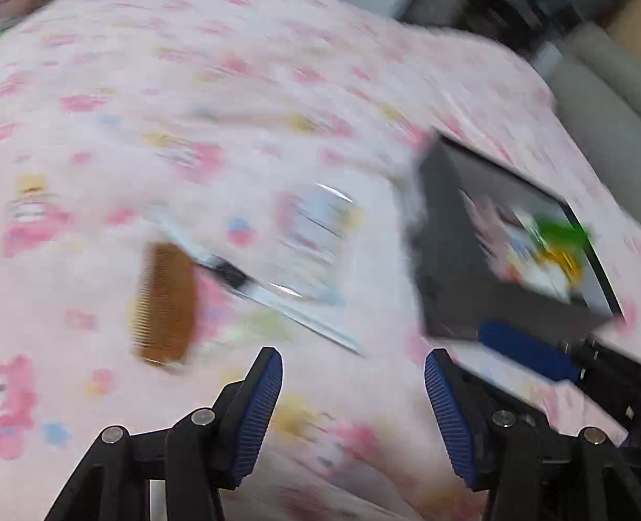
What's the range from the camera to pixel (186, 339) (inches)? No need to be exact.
9

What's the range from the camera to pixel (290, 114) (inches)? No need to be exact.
17

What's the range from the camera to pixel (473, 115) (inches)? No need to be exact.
26

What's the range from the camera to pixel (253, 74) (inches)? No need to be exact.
18

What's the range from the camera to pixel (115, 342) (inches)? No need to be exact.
8

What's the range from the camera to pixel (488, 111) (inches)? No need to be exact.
27

